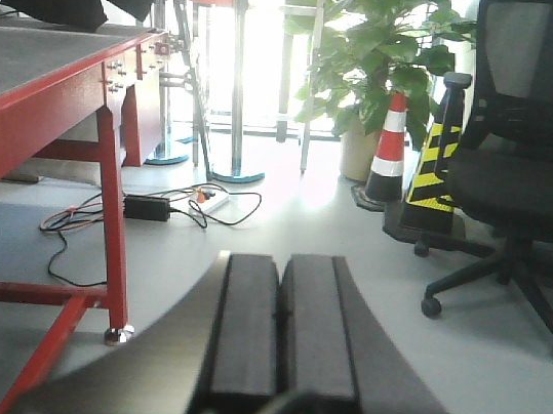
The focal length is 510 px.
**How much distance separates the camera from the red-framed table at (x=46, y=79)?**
Roughly 0.85 metres

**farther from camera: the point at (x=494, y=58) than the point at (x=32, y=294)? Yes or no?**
Yes

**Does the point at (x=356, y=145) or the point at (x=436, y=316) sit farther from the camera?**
The point at (x=356, y=145)

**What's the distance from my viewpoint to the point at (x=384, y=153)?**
Roughly 2.23 metres

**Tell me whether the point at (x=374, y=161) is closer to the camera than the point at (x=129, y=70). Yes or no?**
No

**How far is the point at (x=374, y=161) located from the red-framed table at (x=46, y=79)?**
Roughly 1.66 metres

